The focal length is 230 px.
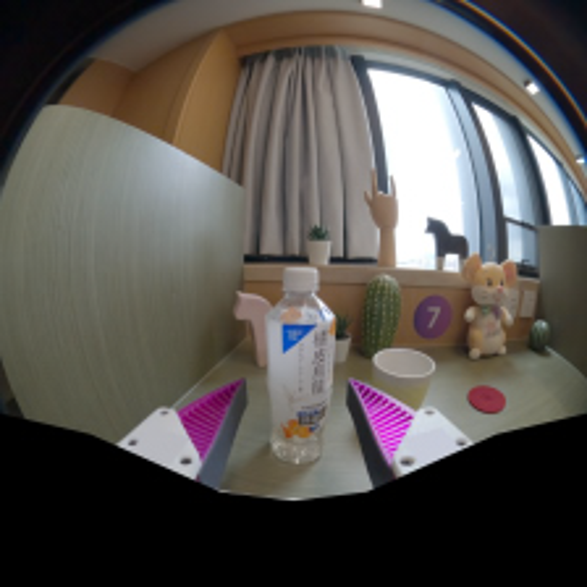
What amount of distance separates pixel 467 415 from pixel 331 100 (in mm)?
1186

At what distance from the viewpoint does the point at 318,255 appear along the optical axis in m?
0.561

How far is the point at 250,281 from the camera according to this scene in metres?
0.595

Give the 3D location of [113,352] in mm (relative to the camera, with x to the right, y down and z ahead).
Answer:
(-206, 68, 193)

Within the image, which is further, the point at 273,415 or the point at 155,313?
the point at 155,313

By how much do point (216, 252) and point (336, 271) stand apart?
0.281 m

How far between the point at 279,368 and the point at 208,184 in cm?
36.0

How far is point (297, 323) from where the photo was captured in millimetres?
181

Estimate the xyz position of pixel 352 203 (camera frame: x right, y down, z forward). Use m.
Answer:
(0.217, -0.335, 0.794)

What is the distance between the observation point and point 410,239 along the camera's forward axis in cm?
105.5

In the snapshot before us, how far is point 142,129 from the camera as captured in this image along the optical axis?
563 mm

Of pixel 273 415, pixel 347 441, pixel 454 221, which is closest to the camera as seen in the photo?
pixel 273 415

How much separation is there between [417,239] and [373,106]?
0.782 meters

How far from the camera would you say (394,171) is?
39.36 inches

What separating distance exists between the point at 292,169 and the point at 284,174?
0.046 m

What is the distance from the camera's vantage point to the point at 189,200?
33.3 centimetres

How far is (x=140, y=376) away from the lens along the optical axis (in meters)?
0.234

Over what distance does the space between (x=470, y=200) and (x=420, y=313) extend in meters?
1.060

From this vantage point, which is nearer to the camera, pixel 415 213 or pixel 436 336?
pixel 436 336

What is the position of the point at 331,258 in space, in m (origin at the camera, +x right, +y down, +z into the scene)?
(0.139, -0.130, 0.846)

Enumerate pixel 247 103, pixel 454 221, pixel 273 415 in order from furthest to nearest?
1. pixel 454 221
2. pixel 247 103
3. pixel 273 415

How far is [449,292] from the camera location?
0.496 metres
